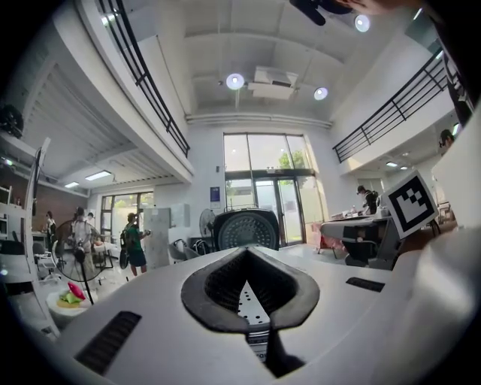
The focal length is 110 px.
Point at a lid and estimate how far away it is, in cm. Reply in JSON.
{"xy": [244, 229], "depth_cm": 43.4}
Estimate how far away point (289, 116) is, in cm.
388.7
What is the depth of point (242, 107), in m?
4.029
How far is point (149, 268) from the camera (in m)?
2.246
